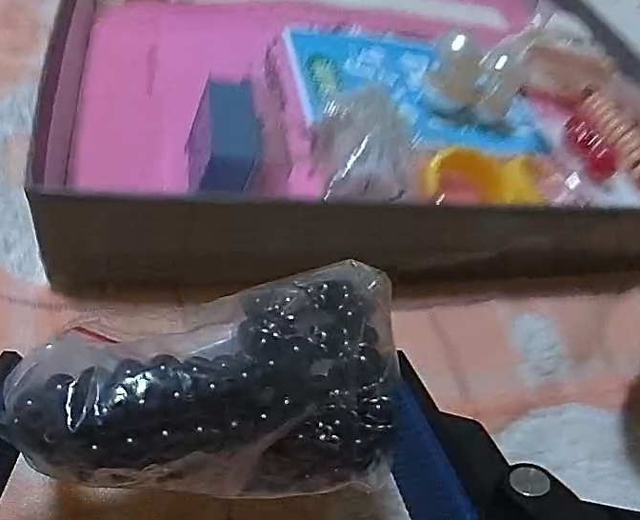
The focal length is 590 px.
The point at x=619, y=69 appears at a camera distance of 12.2 in.
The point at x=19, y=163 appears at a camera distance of 7.4 in.
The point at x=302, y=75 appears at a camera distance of 9.9 in.
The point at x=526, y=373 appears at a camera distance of 7.3 in.
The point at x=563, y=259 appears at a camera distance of 8.1 in.
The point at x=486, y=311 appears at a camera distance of 7.7 in.
